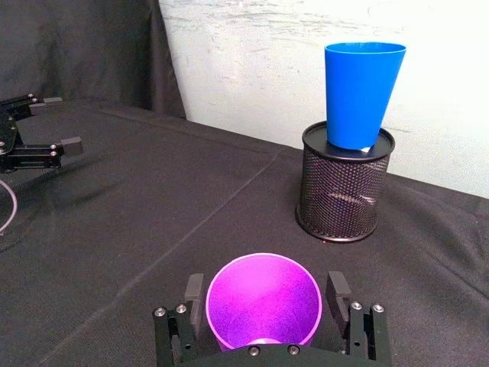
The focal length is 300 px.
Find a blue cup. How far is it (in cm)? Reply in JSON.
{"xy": [361, 93], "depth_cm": 23.4}
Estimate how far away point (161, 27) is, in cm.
86.4
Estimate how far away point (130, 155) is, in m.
0.486
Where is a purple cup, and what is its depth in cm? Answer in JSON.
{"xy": [265, 300], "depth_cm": 17.6}
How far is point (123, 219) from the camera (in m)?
0.349
